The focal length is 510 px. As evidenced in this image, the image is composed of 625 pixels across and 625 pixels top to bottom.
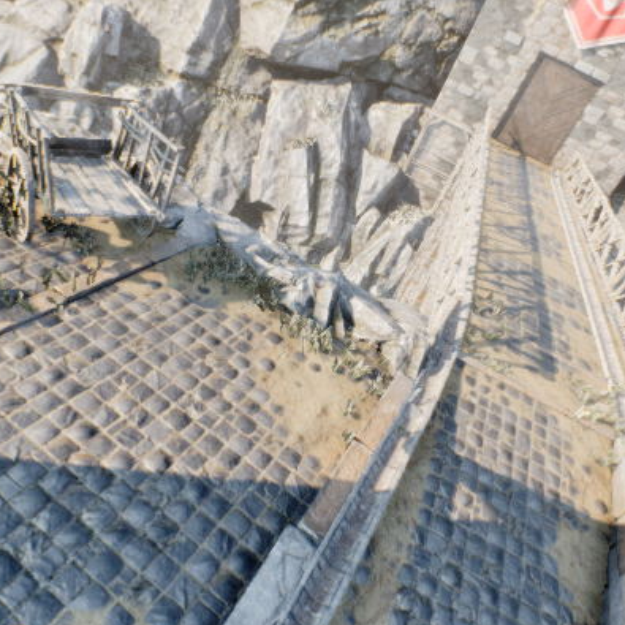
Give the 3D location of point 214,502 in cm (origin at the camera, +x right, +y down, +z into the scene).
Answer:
(-95, 184, 508)

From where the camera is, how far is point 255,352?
22.5 feet

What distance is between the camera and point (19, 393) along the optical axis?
5.23 meters

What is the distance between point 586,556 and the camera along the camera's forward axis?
22.0ft

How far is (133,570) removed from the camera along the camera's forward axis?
4392 mm

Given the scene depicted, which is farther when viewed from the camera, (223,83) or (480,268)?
(223,83)

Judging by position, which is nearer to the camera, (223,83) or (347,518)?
(347,518)

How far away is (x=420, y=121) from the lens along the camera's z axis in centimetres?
2512

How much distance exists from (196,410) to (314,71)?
22663 mm

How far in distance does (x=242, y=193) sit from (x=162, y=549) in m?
22.5

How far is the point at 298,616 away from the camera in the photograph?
14.9 feet

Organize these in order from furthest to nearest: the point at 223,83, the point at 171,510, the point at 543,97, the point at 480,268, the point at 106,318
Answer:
the point at 223,83
the point at 543,97
the point at 480,268
the point at 106,318
the point at 171,510

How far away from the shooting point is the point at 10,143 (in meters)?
7.68

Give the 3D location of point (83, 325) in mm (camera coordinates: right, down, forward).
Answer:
(-2738, 131, 6177)

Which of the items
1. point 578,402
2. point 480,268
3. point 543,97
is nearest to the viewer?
point 578,402

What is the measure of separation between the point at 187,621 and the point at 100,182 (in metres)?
5.53

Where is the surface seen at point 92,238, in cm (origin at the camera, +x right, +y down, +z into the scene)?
(-320, -111, 746)

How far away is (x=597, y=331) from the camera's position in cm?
1082

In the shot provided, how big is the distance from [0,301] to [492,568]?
6565mm

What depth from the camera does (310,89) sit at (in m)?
24.2

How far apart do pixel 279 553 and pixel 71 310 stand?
12.3ft

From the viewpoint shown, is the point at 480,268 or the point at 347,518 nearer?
the point at 347,518

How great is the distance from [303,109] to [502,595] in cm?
2272
